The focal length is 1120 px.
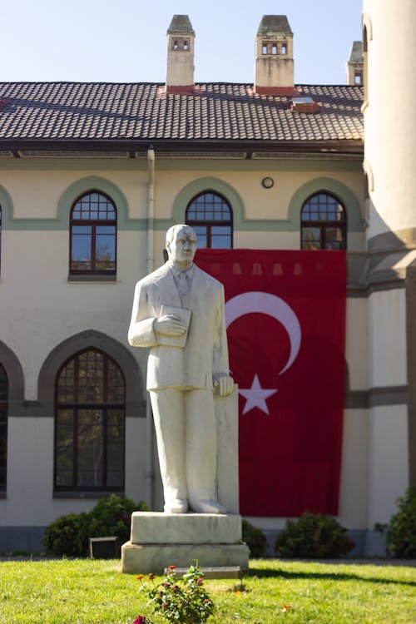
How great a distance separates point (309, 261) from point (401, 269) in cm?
228

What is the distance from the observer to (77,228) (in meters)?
25.9

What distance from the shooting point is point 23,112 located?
27.1 meters

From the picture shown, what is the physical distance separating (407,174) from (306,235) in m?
3.50

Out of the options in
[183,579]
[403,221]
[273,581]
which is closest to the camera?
[183,579]

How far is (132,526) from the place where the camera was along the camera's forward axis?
12805mm

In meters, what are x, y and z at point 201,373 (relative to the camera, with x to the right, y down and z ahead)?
(-0.07, 0.70, 12.76)

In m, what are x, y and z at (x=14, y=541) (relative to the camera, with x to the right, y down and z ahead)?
(-4.24, 5.02, 24.52)

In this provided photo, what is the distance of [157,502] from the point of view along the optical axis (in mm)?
24516

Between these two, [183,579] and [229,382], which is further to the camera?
[229,382]

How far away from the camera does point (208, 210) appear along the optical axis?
2595 cm

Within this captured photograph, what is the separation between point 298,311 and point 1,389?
22.8ft

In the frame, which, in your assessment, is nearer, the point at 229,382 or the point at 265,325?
the point at 229,382

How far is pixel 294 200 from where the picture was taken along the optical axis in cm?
2581

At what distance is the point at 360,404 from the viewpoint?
79.9 feet

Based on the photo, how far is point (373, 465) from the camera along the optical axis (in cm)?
2347

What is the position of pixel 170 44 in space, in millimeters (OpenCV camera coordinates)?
(-1004, -7098, 29688)

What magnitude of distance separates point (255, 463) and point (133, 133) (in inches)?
315

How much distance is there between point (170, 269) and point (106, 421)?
12512 millimetres

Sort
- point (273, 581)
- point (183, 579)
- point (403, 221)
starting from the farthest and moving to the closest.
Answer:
1. point (403, 221)
2. point (273, 581)
3. point (183, 579)

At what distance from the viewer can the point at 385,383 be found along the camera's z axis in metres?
23.2

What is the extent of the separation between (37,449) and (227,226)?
6.66m

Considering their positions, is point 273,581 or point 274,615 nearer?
point 274,615
